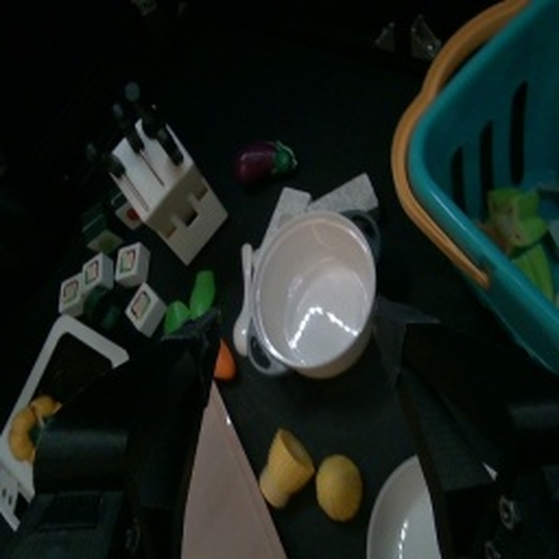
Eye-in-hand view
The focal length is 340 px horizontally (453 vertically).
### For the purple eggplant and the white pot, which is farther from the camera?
purple eggplant

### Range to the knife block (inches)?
14.2

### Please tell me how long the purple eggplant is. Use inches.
2.9

